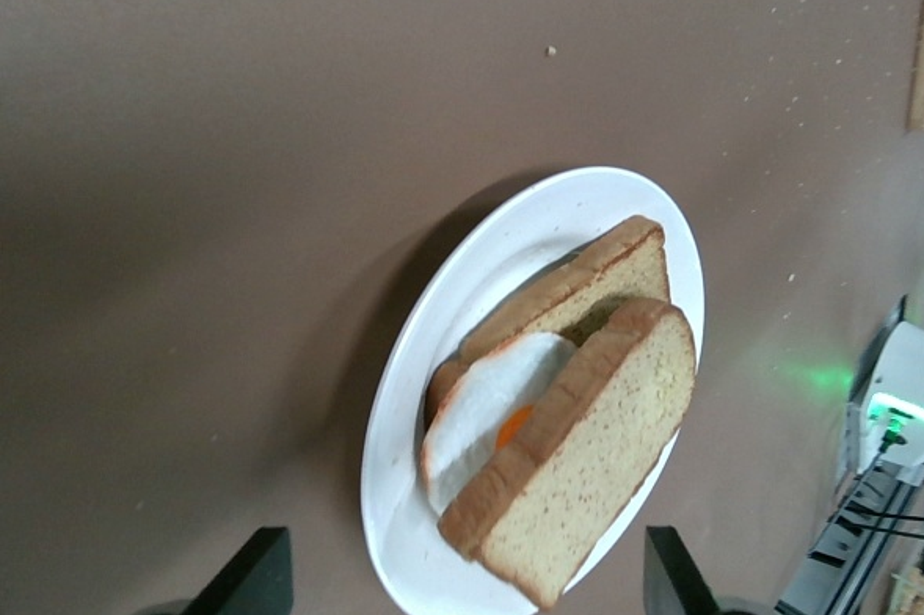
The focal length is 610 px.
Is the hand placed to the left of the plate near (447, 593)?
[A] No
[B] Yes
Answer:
[A] No
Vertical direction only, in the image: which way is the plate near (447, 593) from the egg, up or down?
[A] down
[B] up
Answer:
[A] down
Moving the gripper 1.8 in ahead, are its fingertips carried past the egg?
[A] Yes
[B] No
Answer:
[B] No
